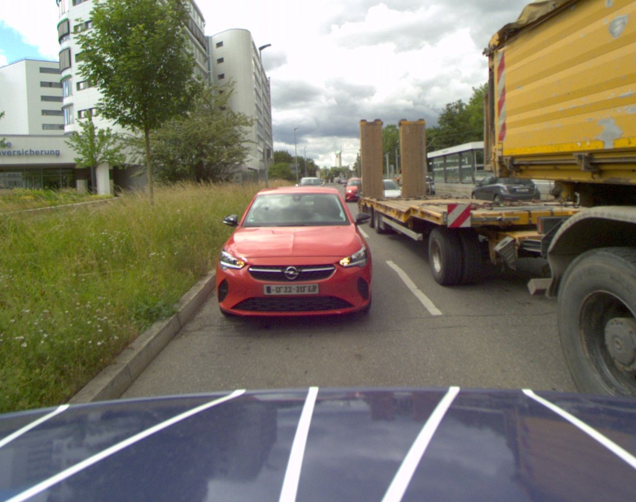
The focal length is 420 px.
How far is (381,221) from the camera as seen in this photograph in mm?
10294

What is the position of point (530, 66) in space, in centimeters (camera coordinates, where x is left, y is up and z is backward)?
(-150, 129, -275)

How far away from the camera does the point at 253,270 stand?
4.23 metres

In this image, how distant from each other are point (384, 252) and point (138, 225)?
16.3ft

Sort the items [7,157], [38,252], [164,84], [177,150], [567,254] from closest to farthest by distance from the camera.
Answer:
[567,254]
[38,252]
[164,84]
[177,150]
[7,157]

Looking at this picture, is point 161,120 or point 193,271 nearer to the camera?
point 193,271

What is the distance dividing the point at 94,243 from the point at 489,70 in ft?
20.1

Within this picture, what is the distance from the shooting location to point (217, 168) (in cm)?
1896

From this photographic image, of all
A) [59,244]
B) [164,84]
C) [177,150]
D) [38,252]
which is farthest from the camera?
[177,150]

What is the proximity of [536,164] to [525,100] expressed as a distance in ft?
1.62

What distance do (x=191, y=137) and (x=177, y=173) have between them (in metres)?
3.36

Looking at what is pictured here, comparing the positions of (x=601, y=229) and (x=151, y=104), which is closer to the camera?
(x=601, y=229)

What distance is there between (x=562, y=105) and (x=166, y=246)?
6.31 metres

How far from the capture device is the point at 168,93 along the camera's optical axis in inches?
425

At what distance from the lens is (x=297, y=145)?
180 ft

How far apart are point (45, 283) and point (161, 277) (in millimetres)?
1335

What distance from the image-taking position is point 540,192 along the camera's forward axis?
3.00 m

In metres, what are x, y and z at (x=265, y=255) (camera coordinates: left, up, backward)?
(0.55, -0.03, -4.47)

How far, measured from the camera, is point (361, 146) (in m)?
14.0

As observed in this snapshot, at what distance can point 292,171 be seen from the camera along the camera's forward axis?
55.7 meters

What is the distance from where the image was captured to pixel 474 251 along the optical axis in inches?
213

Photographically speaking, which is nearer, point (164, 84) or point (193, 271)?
point (193, 271)

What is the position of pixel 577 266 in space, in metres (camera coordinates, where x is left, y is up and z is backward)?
(-1.73, -0.09, -2.84)
